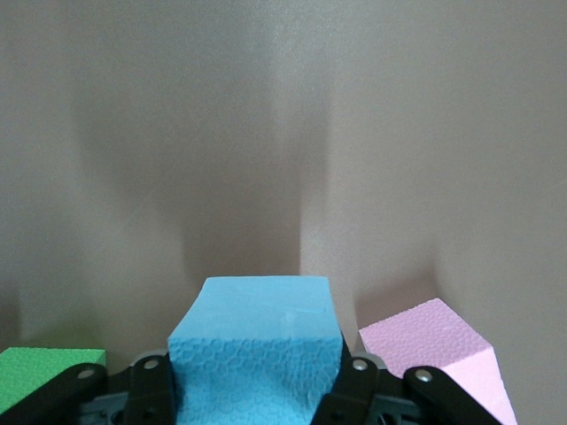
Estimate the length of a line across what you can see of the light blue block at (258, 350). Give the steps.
Physical span ≈ 5.7 cm
Edges: (169, 350), (341, 350)
Span in pixels = 341 - 169 = 172 px
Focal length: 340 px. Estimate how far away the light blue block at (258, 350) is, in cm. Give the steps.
Distance = focal length × physical span / span in pixels = 340 × 5.7 / 172 = 11.3 cm
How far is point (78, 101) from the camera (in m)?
0.193
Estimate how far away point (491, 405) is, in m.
0.187
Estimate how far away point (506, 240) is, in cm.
23.2
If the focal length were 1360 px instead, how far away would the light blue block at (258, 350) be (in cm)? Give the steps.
Distance = focal length × physical span / span in pixels = 1360 × 5.7 / 172 = 45.1 cm
